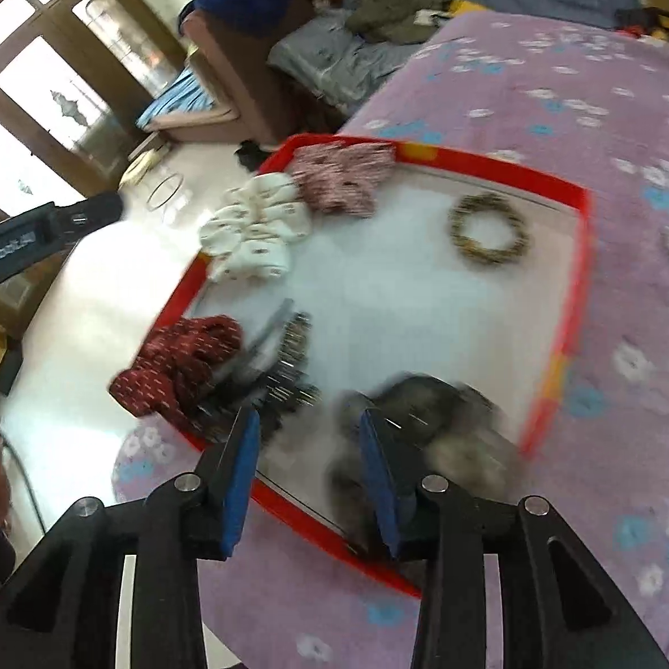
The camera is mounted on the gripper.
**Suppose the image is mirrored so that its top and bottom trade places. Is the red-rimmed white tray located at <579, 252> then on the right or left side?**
right

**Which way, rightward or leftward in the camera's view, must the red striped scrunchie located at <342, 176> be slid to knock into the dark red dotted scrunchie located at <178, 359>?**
leftward

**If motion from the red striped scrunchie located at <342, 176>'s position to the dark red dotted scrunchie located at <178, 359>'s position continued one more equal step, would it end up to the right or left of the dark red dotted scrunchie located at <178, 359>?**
left

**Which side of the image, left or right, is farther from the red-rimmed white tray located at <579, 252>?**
left

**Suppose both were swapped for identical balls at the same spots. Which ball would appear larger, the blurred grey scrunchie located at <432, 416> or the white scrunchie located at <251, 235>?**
the blurred grey scrunchie

